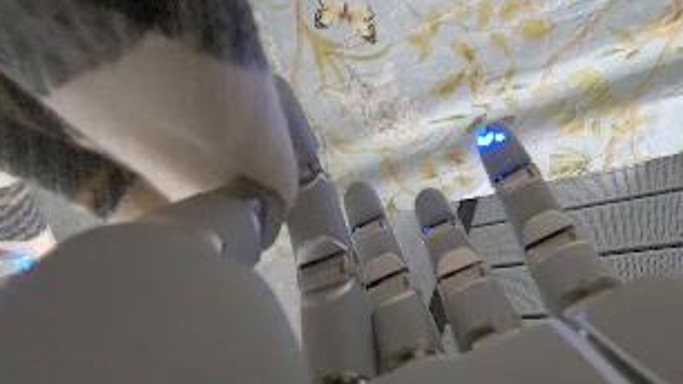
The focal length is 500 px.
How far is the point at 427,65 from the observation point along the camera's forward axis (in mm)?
636

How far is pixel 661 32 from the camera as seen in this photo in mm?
496

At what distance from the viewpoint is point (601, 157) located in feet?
2.039

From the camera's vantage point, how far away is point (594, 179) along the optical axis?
5.432ft

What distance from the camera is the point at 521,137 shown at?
632mm

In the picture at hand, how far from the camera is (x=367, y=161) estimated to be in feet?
2.571

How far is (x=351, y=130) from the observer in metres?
0.756

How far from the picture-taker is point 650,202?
1458mm

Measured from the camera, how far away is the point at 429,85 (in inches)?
25.68
